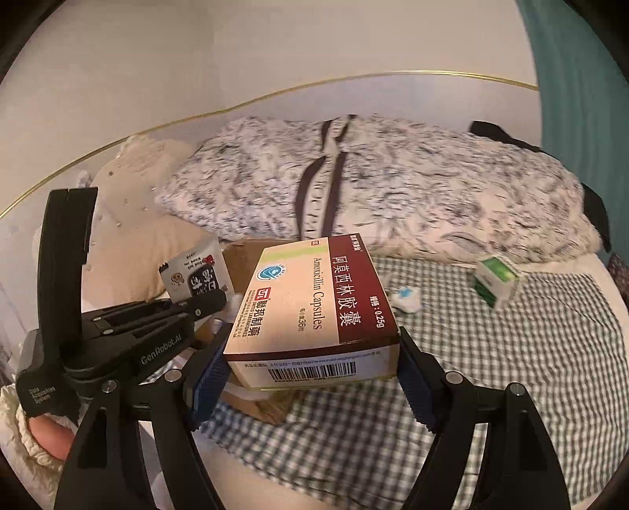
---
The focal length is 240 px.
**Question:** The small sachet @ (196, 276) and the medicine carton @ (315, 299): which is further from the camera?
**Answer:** the small sachet

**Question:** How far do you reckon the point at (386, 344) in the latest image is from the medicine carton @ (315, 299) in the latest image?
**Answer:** 40 millimetres

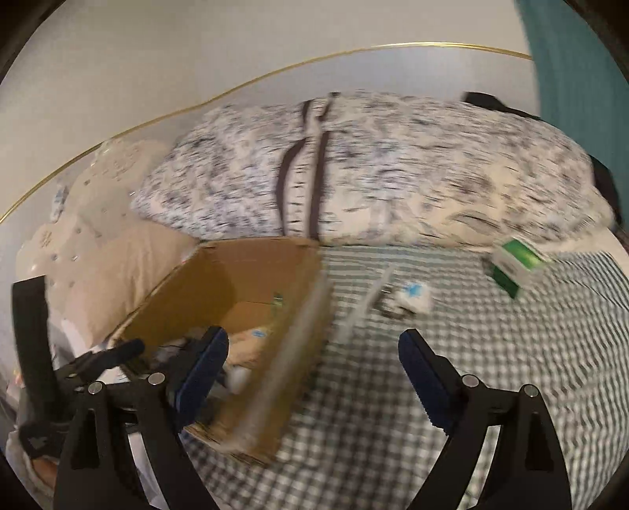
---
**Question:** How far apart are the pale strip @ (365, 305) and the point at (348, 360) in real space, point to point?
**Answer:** 105 millimetres

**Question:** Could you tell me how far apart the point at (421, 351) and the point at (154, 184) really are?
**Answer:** 938 millimetres

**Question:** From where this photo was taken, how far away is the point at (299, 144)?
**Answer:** 603 millimetres

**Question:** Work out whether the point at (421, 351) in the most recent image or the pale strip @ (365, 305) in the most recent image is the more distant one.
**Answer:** the pale strip @ (365, 305) in the most recent image

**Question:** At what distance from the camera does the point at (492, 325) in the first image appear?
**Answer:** 356 millimetres

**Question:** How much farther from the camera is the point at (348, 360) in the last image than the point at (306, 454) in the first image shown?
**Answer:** 74 millimetres

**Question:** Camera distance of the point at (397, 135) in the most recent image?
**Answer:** 551 millimetres

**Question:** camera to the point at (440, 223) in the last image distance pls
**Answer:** 430 millimetres

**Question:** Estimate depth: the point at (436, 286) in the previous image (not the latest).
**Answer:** 485 millimetres

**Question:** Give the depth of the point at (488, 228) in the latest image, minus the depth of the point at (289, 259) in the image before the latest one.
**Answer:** 255 millimetres

